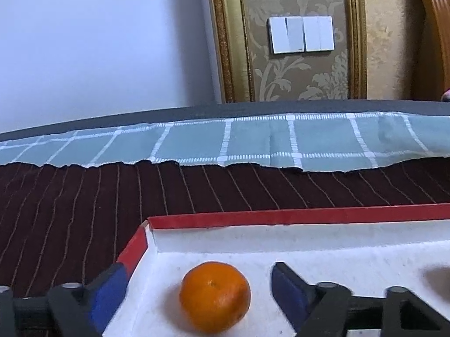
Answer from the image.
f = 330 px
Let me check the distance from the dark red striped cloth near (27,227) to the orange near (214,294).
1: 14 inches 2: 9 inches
2
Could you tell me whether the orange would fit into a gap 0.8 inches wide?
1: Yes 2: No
2
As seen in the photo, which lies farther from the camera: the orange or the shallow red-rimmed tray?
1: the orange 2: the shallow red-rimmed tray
2
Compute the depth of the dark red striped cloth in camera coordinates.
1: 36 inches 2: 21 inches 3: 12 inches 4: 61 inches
3
